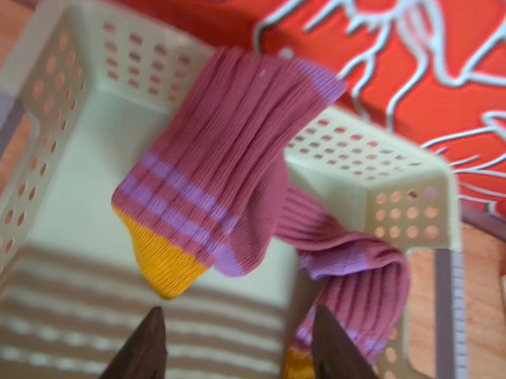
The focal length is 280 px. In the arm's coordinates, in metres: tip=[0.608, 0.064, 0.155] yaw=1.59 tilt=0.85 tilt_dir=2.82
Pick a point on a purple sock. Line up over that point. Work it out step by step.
Purple sock: pixel (221, 161)
Going straight down, the gripper lands at: (184, 292)
Offset right in the image ≈ 0.008 m
Offset up in the image ≈ 0.067 m
Image right, in the arm's axes = (cos(yaw), sin(yaw)) = (cos(1.59), sin(1.59)) = (-0.019, 1.000)
Image up, in the arm's axes = (-sin(yaw), cos(yaw)) = (-1.000, -0.019)
Move = offset right × image right + offset up × image up = 0.008 × (-0.019, 1.000) + 0.067 × (-1.000, -0.019) = (-0.067, 0.007) m
Target = tip + move = (0.608, 0.064) + (-0.067, 0.007) = (0.541, 0.071) m
Length of the move = √((-0.067)² + 0.007²) = 0.067 m
Lined up already (within 0.02 m)? 0.067 ≥ 0.02, so no
